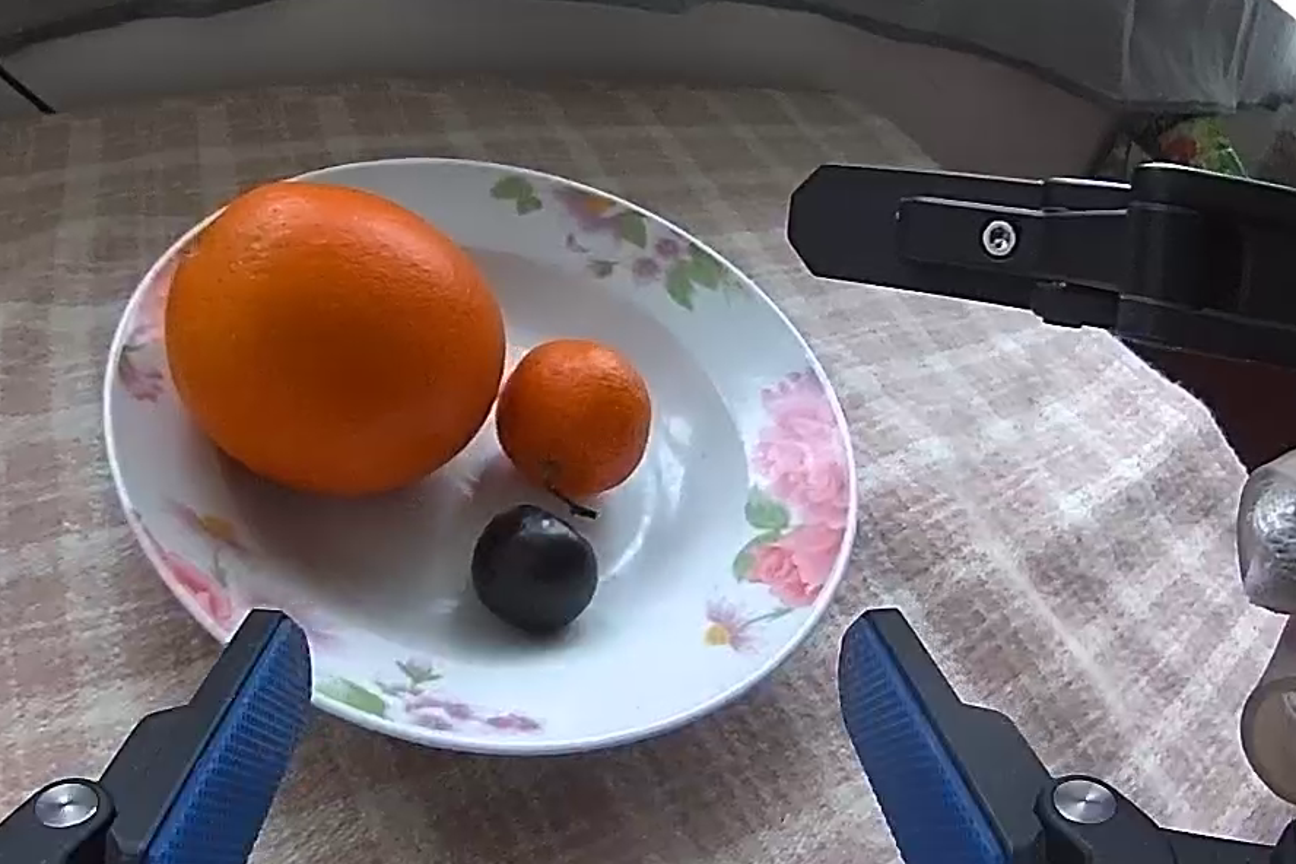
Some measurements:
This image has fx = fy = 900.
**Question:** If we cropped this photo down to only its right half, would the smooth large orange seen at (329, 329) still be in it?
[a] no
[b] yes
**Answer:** a

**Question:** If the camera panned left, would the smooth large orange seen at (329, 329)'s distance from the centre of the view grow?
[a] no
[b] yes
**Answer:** a

